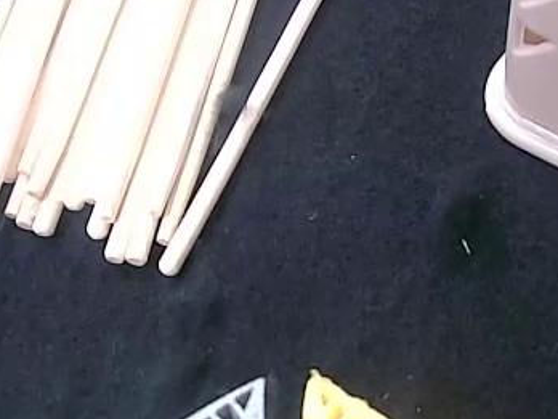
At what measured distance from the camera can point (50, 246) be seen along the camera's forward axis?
0.20 meters

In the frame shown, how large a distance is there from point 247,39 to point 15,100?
0.234ft

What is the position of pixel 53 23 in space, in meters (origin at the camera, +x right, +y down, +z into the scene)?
(-0.070, -0.057, 0.235)

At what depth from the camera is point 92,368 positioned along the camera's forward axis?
0.18 metres

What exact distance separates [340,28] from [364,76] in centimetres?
1.9

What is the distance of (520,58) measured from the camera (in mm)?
172

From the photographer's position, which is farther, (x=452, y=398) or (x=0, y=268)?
(x=0, y=268)

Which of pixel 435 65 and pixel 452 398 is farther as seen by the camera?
pixel 435 65

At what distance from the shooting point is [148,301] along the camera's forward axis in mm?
188

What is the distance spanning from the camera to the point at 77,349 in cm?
18.5

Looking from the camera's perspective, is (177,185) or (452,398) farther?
(177,185)

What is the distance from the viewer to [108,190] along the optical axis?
20.4cm

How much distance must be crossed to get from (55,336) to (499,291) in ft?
0.37

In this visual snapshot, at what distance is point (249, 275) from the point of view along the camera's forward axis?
186 mm

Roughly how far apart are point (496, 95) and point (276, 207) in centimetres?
6.5

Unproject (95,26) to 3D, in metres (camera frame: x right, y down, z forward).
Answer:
(-0.056, -0.055, 0.231)

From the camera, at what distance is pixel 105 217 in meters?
0.20

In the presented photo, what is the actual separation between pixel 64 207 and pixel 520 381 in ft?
0.42

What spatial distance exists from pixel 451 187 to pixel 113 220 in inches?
3.57

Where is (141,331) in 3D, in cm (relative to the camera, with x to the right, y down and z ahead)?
(-3.5, 3.1, 18.4)

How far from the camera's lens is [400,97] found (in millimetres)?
202
